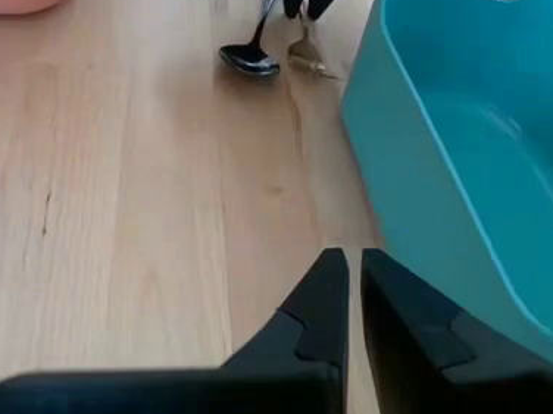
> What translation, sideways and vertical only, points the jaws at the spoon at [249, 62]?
43 millimetres to the left and 29 millimetres up.
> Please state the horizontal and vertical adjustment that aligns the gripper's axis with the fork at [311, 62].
4 millimetres to the left and 25 millimetres up.
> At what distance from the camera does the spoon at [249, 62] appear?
291 millimetres.
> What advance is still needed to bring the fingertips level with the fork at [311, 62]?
243 millimetres.
